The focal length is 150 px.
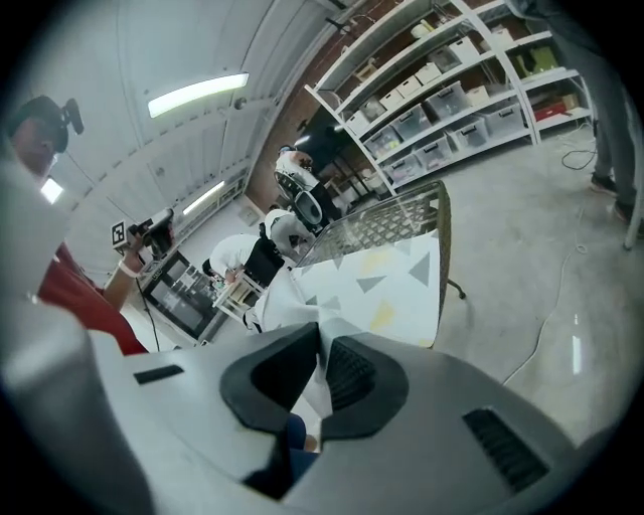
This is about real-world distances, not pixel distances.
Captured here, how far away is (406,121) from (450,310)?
1.85m

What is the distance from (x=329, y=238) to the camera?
69.0 cm

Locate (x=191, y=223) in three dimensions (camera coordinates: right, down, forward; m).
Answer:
(-3.838, -0.820, 3.658)

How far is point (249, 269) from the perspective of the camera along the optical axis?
1.55m

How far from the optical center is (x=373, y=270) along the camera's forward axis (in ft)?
1.08

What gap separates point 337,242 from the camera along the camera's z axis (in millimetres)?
594

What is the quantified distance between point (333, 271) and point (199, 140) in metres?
3.09

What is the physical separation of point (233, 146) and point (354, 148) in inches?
103.86

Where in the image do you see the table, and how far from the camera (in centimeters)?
[391,223], 42.8 centimeters

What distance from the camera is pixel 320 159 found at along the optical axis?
92.11 inches

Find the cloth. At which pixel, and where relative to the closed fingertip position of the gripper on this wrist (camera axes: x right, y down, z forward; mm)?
[387, 287], offset (132, 14, 159)

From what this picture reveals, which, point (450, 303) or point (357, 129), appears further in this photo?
point (357, 129)

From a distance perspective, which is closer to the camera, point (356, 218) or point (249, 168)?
point (356, 218)

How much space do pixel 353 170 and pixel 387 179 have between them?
68.8 centimetres

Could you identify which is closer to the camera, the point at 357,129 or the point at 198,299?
the point at 357,129

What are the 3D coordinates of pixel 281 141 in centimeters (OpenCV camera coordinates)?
(-85.9, -239.4, 280.8)

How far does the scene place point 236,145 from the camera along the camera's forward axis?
2.77 metres

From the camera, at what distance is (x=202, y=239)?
155.77 inches

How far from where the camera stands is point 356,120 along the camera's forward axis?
1460 mm
